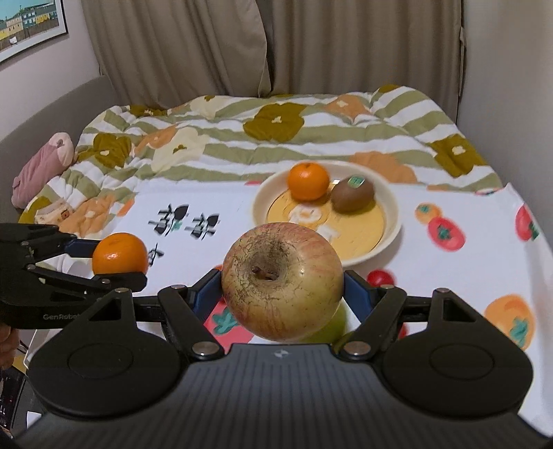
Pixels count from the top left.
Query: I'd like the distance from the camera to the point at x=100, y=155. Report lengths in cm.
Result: approximately 92.4 centimetres
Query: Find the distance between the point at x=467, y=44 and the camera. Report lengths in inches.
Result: approximately 31.6 inches
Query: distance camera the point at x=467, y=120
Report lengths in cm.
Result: approximately 101.0 centimetres
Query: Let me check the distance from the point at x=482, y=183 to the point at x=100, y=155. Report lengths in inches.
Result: approximately 56.0 inches
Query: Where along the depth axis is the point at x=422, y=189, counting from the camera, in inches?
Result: approximately 15.1 inches
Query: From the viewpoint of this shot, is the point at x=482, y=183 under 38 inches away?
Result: yes
